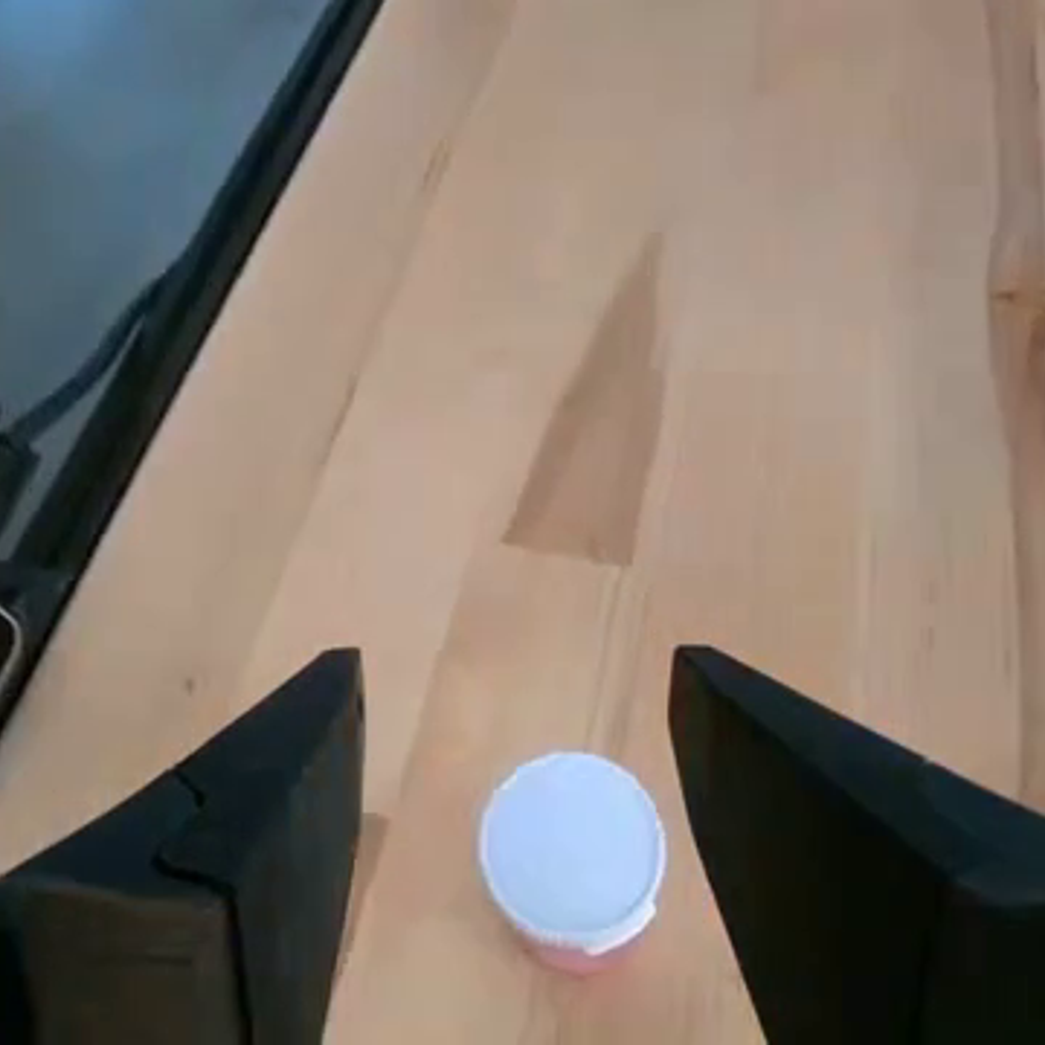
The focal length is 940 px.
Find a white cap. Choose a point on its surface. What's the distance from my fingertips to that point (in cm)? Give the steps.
Where the fingertips would meet: at (533, 682), depth ≈ 10.9 cm
White cap: at (570, 851), depth ≈ 13.3 cm
Forward = object depth - fingertip depth = 13.3 - 10.9 = 2.4 cm
Right of the fingertips ≈ 0.8 cm
Down from the fingertips ≈ 2.8 cm
Total distance = sqrt(forward^2 + right^2 + down^2) = sqrt(2.4^2 + 0.8^2 + 2.8^2) = 3.8 cm
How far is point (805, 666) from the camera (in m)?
0.20
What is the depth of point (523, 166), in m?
0.30
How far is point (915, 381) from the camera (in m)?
0.24
